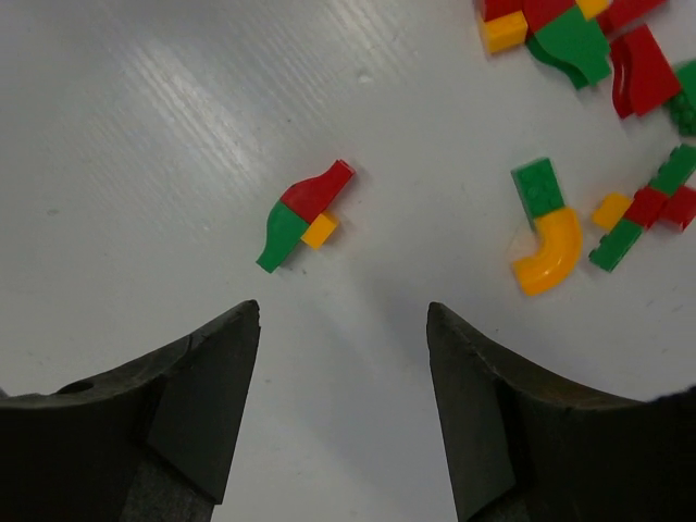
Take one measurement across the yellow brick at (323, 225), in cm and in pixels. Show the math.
Actual span ≈ 1.9 cm
Edge pixels: (308, 245), (332, 214)
Apparent span = sqrt((332 - 308)^2 + (245 - 214)^2) = 39 px
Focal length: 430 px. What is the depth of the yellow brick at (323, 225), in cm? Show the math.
Distance = focal length * actual span / apparent span = 430 * 1.9 / 39 = 20.9 cm
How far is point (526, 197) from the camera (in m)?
0.20
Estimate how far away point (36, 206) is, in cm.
22.3
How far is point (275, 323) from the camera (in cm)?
23.1
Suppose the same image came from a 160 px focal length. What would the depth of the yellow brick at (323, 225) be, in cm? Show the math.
Distance = focal length * actual span / apparent span = 160 * 1.9 / 39 = 7.8 cm
